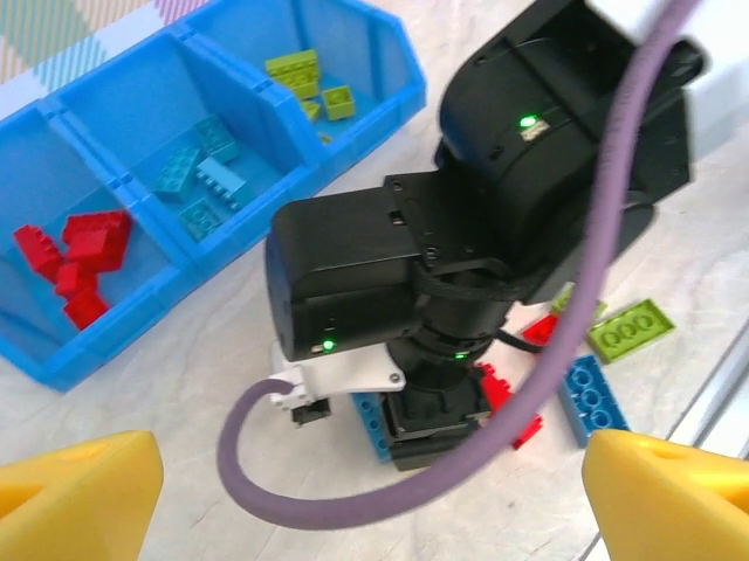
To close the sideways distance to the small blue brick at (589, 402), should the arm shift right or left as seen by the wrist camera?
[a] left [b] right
b
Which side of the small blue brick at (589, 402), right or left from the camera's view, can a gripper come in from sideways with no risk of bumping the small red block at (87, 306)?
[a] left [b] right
b
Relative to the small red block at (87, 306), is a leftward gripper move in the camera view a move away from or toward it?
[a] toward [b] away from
a
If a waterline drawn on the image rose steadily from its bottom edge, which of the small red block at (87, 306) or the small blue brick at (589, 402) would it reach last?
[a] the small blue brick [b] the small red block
b
